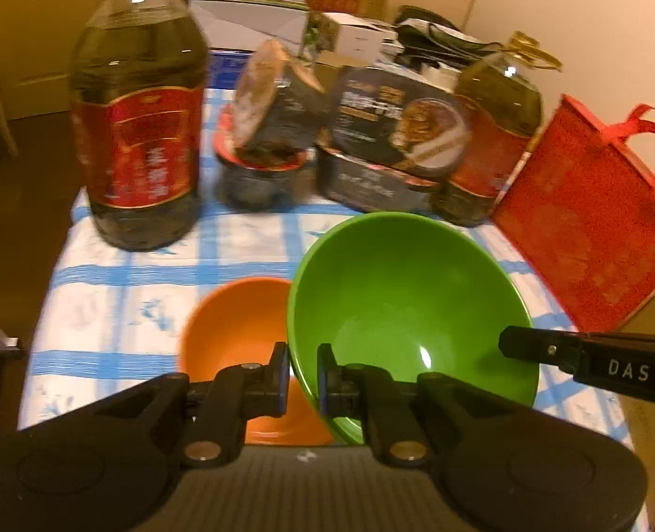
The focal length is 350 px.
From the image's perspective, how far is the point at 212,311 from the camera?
266mm

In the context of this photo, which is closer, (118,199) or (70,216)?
(118,199)

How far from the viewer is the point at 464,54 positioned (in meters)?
1.076

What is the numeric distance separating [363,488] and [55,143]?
1726 millimetres

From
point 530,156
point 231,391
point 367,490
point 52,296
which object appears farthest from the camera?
point 530,156

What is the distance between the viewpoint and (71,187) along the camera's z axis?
1010 mm

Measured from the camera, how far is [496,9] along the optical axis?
1182 millimetres

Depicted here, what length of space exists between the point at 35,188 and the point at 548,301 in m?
1.603

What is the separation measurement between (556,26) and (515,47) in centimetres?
110.2

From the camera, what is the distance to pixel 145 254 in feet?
1.281

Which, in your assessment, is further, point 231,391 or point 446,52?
point 446,52

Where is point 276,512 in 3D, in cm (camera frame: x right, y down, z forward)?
(-0.7, 3.9, 4.5)

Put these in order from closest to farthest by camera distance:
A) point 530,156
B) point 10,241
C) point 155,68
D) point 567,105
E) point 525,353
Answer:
point 525,353, point 155,68, point 567,105, point 530,156, point 10,241

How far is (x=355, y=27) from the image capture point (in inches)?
28.60

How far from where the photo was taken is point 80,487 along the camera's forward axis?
3.9cm

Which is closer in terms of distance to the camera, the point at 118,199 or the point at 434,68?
the point at 118,199

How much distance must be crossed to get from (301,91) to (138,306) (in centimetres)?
30.5

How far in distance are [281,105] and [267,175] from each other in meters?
0.098

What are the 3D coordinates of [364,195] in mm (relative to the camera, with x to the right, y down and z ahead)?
(55, -104, 509)

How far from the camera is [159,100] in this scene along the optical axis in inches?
10.54

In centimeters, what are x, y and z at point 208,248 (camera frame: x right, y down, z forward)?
(-14.9, -2.2, 42.2)

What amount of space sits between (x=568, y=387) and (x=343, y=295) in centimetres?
44.8

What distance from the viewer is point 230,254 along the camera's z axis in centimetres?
42.4
